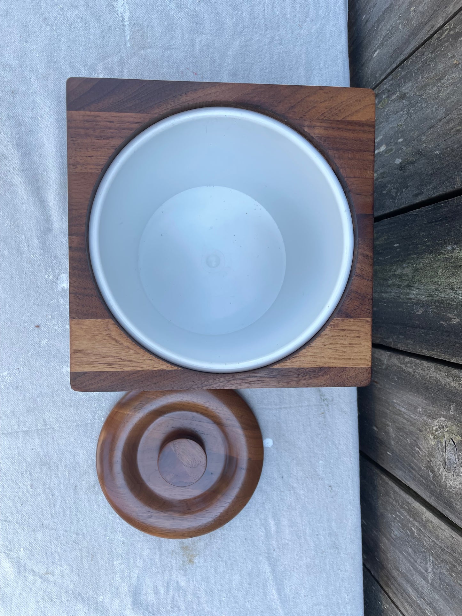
I need the depth offset of the round wooden lid at pixel (180, 459) relative to the walnut wood block at pixel (153, 103), please. It's 9.2 cm deeper.
farther from camera: the spot at pixel (198, 491) or the bowl rim? Looks like the spot at pixel (198, 491).
Determine whether the spot at pixel (395, 316) is positioned at a distance of less than 20 cm from the camera. No.
The spot at pixel (403, 296) is how far from the camera? Approximately 46.7 cm.
How long would a straight line from the spot at pixel (198, 491) to the bowl rim at pixel (165, 127) be? Best guess: 29.4 cm.
How far is the walnut wood block at pixel (153, 103) away from the spot at pixel (403, 296)? My estimate is 25.4 cm.
